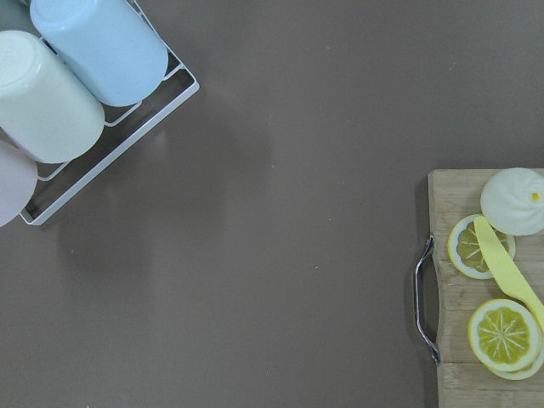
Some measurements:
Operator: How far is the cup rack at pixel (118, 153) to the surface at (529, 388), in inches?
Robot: It comes to 17.4 in.
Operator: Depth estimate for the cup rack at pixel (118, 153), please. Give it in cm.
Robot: Depth: 41.2 cm.
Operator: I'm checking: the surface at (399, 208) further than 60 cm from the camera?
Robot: no
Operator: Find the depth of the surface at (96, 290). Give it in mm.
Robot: It's about 397 mm away.
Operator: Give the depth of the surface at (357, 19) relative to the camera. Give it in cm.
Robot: It's 41.4 cm away.
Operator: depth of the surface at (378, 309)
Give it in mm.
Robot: The depth is 373 mm.
